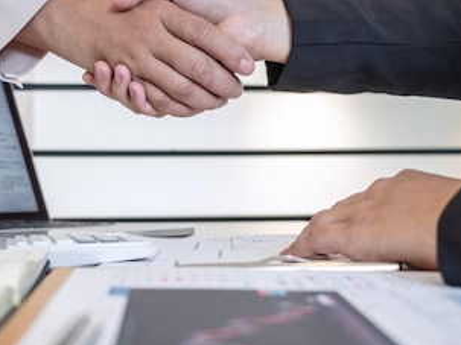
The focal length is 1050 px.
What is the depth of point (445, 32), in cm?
90.8
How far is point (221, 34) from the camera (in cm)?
93.5
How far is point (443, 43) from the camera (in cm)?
90.7
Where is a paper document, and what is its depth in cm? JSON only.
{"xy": [251, 253], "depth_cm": 77.9}
